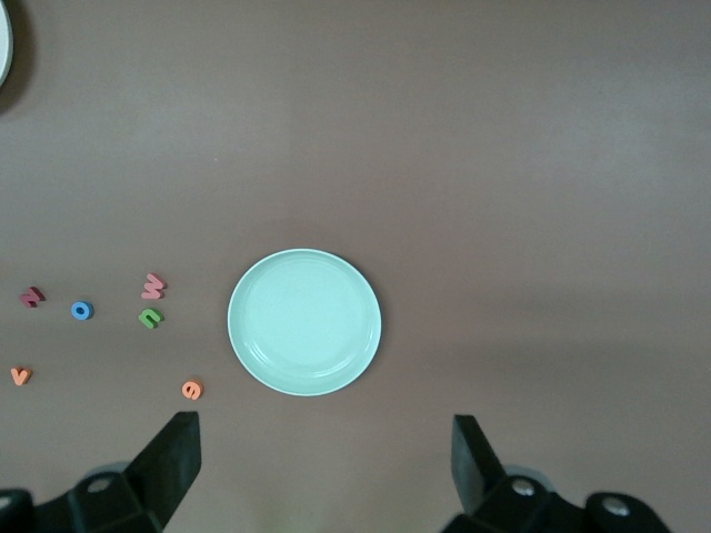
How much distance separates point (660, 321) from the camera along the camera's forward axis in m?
0.562

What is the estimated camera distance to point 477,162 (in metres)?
0.535

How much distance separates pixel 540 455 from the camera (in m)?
0.603

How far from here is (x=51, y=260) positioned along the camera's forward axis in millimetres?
579

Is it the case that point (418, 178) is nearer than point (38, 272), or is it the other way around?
point (418, 178)

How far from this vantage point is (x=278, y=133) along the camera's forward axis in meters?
0.537

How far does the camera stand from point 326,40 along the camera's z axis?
0.516 metres

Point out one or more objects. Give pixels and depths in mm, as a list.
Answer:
- green plate (306,322): 576 mm

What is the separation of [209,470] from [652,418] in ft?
2.077

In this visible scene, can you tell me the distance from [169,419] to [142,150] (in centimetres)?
37.5

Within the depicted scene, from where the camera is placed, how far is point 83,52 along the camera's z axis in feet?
1.734

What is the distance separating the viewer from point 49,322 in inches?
23.44

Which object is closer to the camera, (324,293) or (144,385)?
(324,293)

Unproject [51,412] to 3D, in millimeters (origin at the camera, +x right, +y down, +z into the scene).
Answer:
(-447, 211, 621)

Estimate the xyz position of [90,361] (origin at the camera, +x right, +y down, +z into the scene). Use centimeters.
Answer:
(-37.9, 13.2, 60.4)

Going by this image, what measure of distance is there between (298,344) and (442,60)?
40.4 centimetres

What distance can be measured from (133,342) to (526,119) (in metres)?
0.597

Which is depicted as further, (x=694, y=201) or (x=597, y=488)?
(x=597, y=488)
